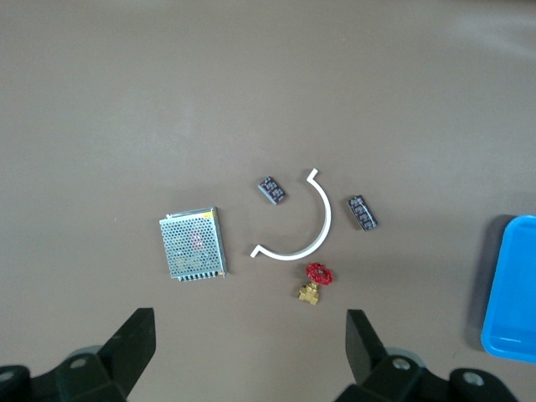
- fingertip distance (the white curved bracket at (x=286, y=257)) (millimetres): 438
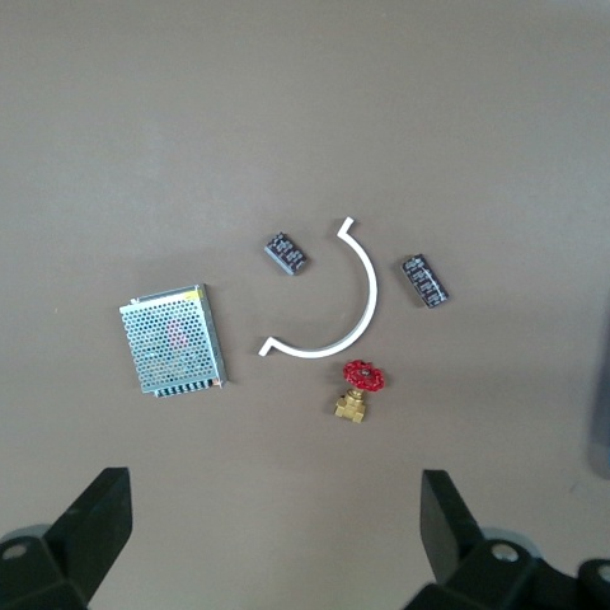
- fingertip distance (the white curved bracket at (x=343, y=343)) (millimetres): 443
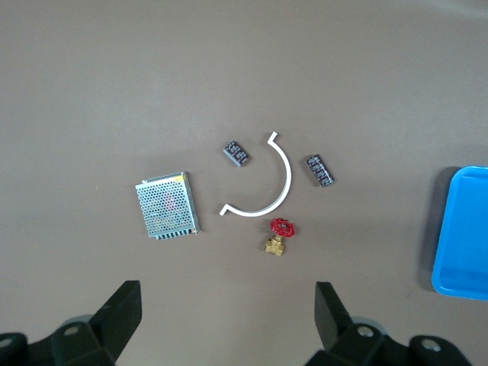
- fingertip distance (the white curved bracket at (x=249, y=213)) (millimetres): 434
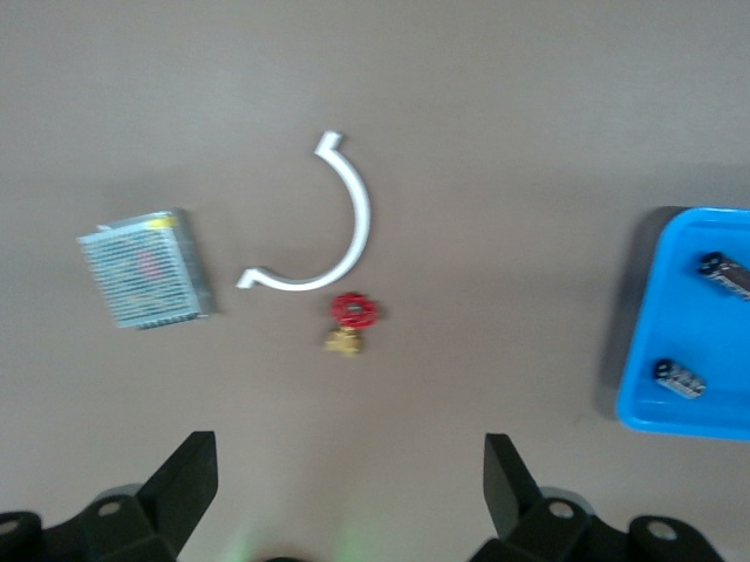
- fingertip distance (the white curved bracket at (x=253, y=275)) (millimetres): 373
